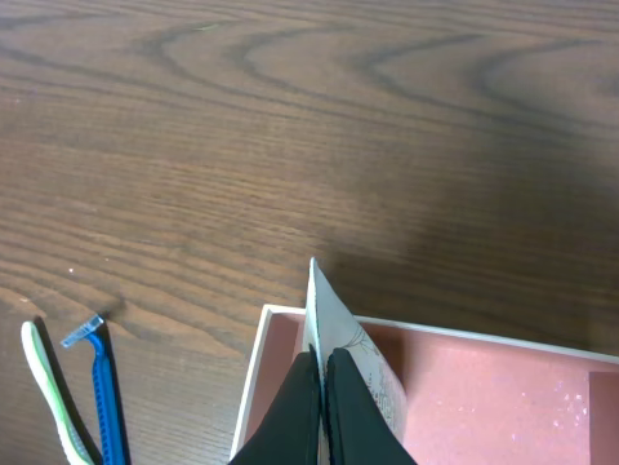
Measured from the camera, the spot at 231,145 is 13.5 inches away.
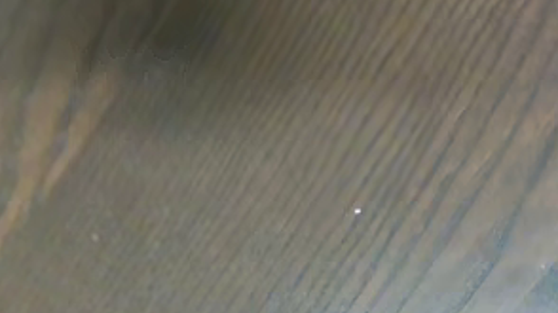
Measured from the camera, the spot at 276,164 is 10.1 inches away.
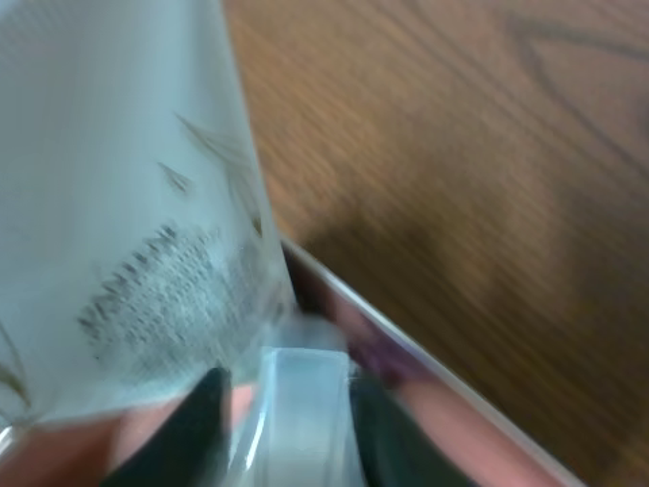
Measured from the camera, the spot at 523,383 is 8.9 inches away.
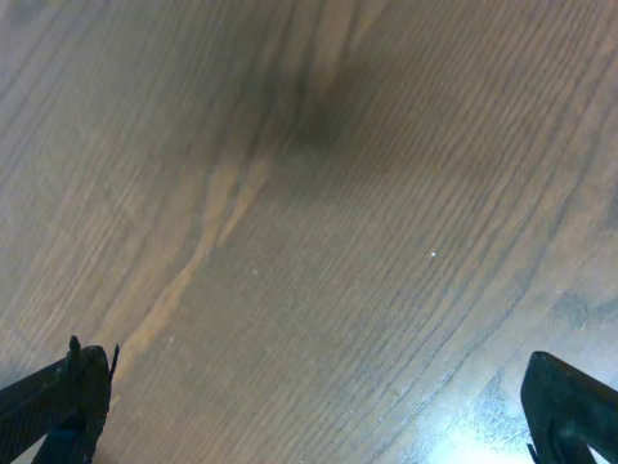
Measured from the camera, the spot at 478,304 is 9.2 inches away.
